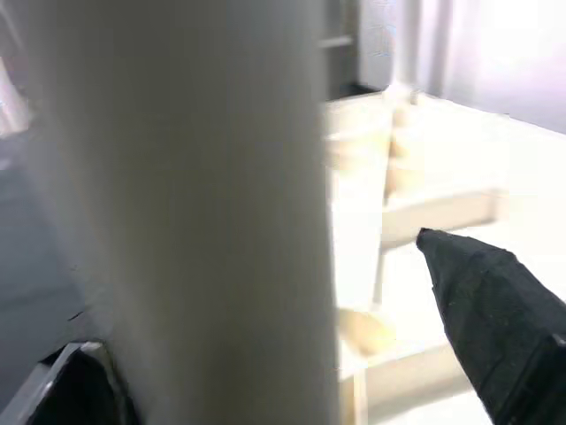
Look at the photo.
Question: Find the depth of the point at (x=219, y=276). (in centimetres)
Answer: 6.2

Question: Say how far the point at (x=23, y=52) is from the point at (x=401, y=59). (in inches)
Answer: 26.0

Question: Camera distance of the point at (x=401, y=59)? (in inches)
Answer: 24.5

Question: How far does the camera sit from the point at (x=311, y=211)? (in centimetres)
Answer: 6.5

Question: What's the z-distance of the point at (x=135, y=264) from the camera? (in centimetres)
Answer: 6.3

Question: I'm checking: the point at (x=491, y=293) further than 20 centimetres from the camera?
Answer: no

